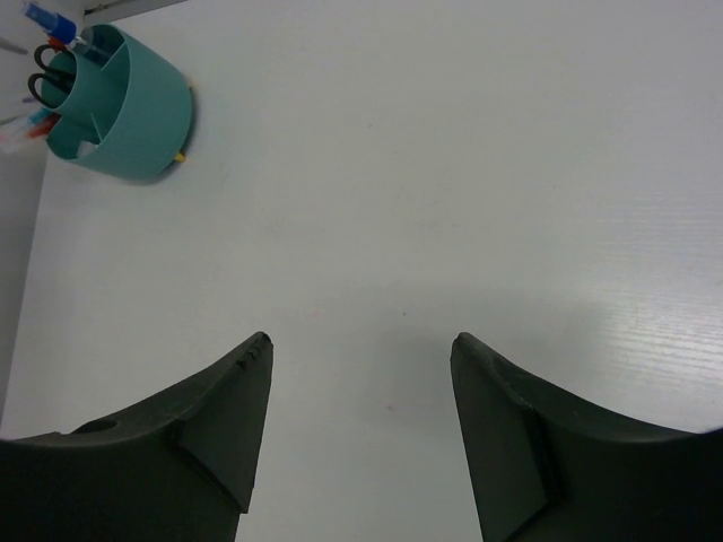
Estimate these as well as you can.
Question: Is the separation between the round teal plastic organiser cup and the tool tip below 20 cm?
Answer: nope

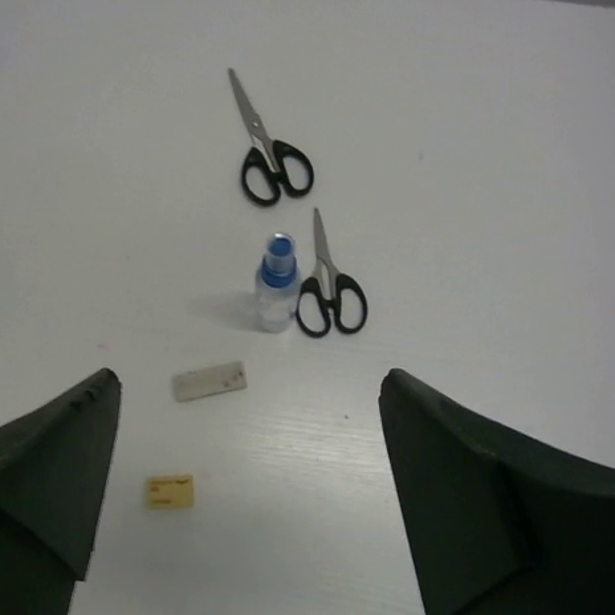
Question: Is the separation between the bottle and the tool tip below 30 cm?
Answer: yep

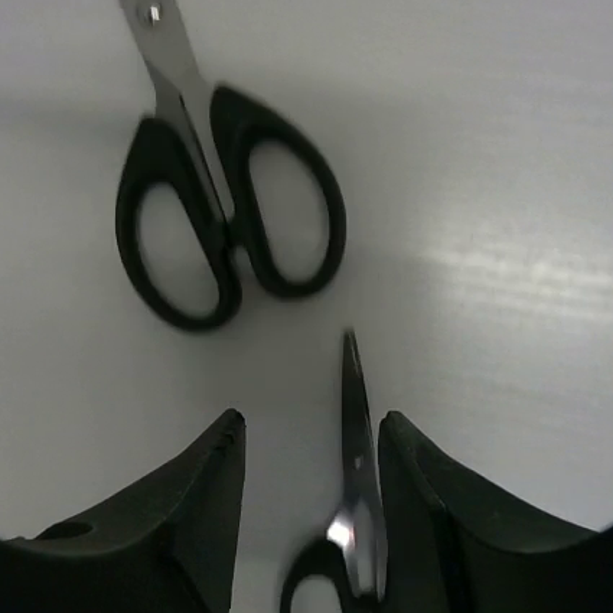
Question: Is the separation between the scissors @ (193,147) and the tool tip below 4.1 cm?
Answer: nope

